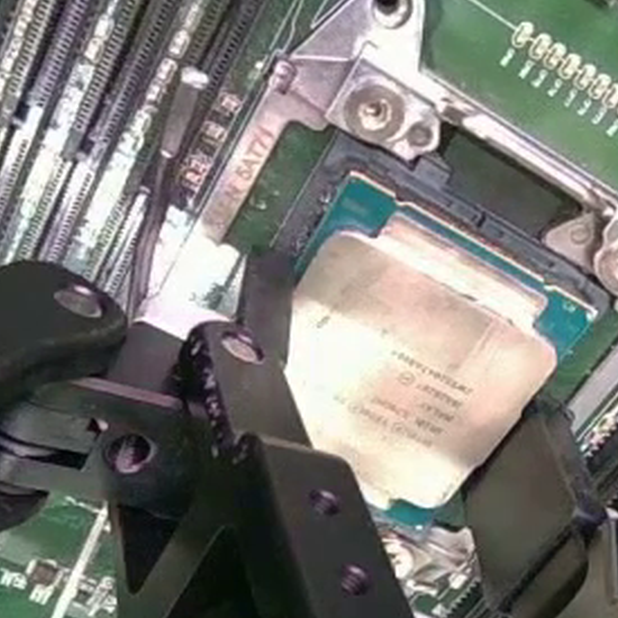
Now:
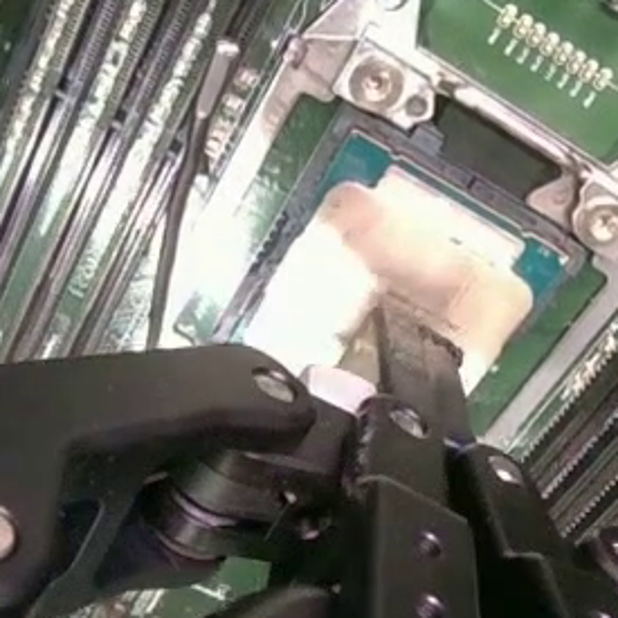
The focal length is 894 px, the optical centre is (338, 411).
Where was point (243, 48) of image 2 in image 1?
[223, 71]
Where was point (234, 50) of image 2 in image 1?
[209, 77]
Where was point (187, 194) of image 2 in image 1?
[159, 234]
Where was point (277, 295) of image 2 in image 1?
hidden
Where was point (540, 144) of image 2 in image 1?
[558, 179]
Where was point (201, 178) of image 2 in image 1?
[178, 215]
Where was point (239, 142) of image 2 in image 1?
[220, 175]
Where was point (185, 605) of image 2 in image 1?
out of view
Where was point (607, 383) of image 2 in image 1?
out of view
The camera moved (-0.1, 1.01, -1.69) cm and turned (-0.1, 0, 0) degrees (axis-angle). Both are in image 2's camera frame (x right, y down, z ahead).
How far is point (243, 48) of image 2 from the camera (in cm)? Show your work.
In image 1: (223, 71)
Lens distortion: small
With the camera's turn undone = (223, 71) rotated by (0.1, 0, 0) degrees = (223, 69)
Parallax in y = 69 - 48 = 21 px
Pixels from centre = 69 - 411 = -342 px
Depth = (focal length · move down - pixels from centre · move ahead) / parallax = (894 · 1.01 - (-342) · (-1.69)) / 21 = (902.94 - 577.98) / 21 = 324.96 / 21 = 15.5 cm
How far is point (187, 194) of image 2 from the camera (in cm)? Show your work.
In image 1: (159, 234)
Lens distortion: small
With the camera's turn undone = (159, 234) rotated by (0.1, 0, 0) degrees = (159, 232)
Parallax in y = 232 - 194 = 38 px
Pixels from centre = 232 - 411 = -179 px
Depth = (focal length · move down - pixels from centre · move ahead) / parallax = (894 · 1.01 - (-179) · (-1.69)) / 38 = (902.94 - 302.51) / 38 = 600.43 / 38 = 15.8 cm
